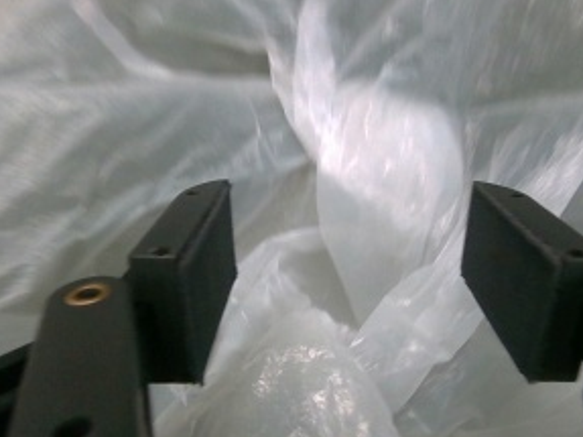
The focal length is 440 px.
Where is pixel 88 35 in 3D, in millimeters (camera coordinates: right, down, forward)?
(-171, -154, 388)

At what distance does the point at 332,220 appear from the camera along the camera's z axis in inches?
11.88

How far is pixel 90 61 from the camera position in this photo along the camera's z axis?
37.6cm

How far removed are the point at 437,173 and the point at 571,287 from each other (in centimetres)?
24.4

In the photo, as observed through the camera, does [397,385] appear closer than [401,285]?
Yes

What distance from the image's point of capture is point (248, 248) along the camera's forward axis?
1.007 ft

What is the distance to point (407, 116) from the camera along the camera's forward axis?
331 millimetres

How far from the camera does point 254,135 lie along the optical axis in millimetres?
337

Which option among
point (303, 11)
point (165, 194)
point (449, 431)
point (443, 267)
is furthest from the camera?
point (303, 11)

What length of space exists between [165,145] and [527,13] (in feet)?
1.009

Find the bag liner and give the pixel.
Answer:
(372,167)

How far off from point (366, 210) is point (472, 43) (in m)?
0.170

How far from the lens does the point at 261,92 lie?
1.154 feet

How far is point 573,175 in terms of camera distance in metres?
0.300

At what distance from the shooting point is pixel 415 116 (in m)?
0.330

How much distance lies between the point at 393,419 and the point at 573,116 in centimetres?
25.8

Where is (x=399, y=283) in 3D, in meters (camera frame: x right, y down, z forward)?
(0.071, 0.043, 0.284)

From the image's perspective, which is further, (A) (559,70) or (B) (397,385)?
(A) (559,70)
